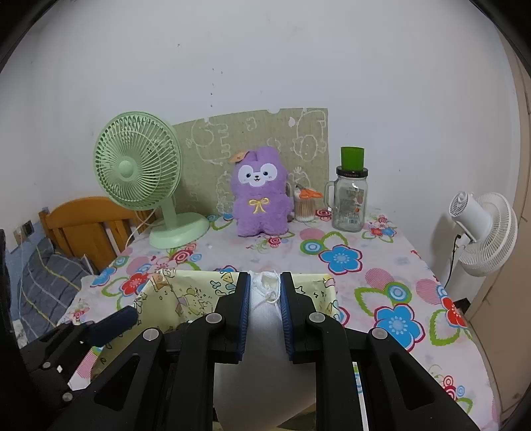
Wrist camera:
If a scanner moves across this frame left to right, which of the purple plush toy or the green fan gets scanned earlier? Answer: the green fan
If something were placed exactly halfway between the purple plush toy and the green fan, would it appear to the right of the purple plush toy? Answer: no
